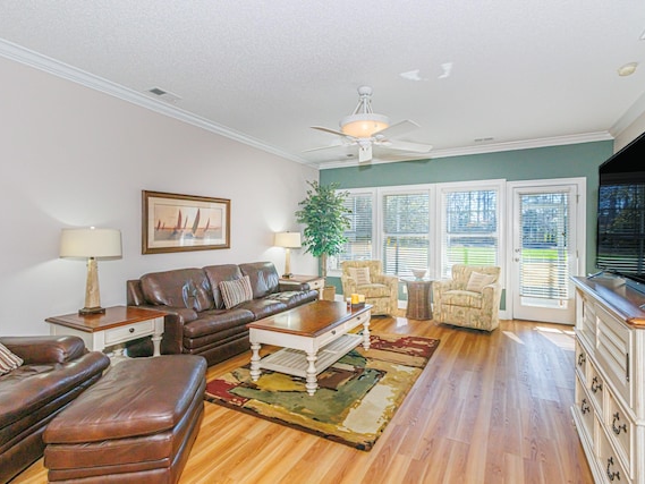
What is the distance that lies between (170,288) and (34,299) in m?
1.13

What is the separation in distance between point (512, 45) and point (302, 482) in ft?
10.7

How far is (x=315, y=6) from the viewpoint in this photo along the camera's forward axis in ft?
7.17

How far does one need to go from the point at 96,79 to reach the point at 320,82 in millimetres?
2071

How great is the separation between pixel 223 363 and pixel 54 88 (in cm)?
296

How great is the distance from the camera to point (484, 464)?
2.01 metres

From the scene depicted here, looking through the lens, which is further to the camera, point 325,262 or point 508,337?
point 325,262

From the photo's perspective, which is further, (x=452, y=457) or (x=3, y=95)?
(x=3, y=95)

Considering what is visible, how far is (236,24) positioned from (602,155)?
201 inches

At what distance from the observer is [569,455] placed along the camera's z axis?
6.77 ft

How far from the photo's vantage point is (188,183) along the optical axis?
4413 mm

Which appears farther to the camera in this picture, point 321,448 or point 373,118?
point 373,118

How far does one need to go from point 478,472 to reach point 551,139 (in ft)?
15.8

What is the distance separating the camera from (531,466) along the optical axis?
6.49ft

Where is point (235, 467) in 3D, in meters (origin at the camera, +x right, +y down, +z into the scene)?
(-0.50, 1.32, 2.05)

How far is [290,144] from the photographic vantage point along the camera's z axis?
18.2 feet

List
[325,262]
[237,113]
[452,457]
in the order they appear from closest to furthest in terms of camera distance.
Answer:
[452,457] < [237,113] < [325,262]

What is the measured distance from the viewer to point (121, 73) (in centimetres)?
319

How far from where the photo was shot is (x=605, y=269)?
233 centimetres

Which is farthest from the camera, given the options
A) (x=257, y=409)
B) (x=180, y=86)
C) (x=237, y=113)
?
(x=237, y=113)

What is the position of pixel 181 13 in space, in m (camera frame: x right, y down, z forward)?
(-0.91, -1.48, 2.30)

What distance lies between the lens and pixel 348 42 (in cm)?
257

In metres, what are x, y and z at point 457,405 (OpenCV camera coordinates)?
(1.07, 1.29, 2.71)
